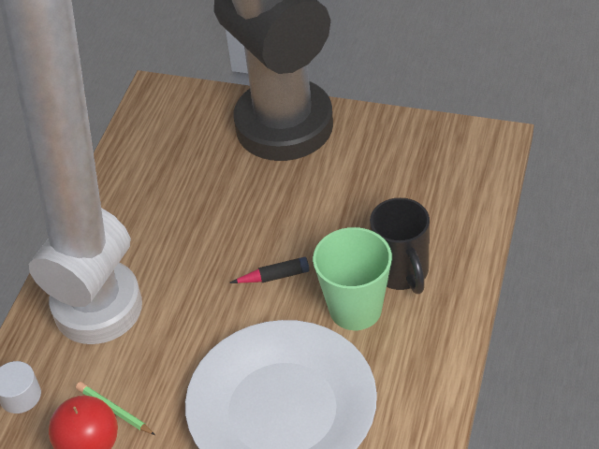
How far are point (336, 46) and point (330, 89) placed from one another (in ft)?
0.505

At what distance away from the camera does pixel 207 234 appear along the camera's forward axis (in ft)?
4.733

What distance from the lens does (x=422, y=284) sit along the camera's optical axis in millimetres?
1304

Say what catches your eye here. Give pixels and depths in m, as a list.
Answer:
- mug (407,253): 1.308 m
- cup (353,267): 1.345 m

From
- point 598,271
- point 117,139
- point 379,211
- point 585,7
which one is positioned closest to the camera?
point 379,211

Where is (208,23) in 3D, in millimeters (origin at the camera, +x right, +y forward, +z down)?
(-230, 2971, -507)

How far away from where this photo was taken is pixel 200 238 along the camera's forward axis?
1.438m

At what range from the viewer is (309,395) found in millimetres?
1276

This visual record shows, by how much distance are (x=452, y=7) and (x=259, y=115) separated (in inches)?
61.37

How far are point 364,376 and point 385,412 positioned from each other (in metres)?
0.044

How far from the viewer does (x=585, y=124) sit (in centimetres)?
264.3

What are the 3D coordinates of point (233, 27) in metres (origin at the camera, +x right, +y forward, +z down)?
(-0.078, 1.399, -0.234)

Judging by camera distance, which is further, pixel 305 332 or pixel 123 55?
pixel 123 55

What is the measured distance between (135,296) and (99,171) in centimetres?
24.6

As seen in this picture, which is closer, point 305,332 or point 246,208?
point 305,332

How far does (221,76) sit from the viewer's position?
283.9cm

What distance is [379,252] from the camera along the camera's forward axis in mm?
1307

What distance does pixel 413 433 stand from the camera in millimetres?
1240
